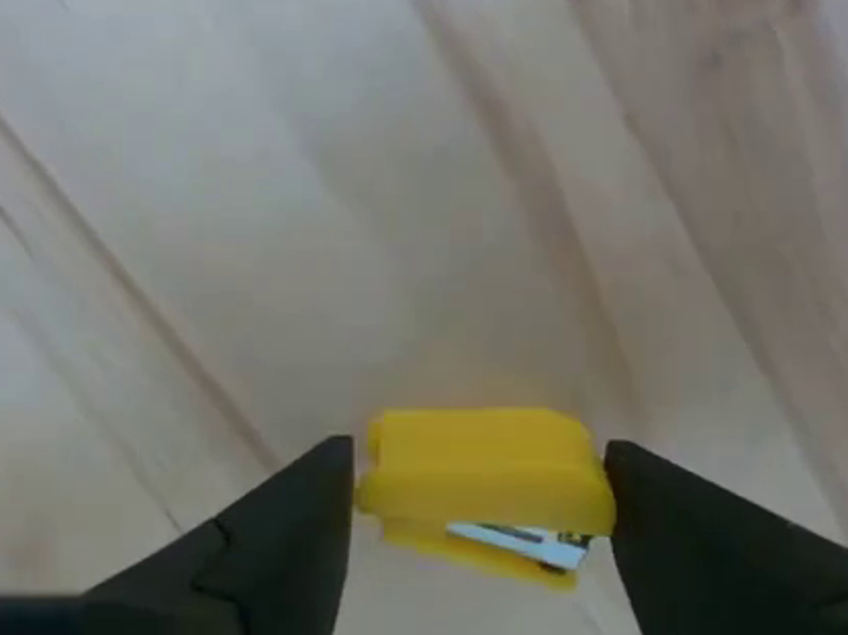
**Question:** how far r the fingers from the small yellow stapler
In cm, please.
**Answer:** roughly 2.0 cm

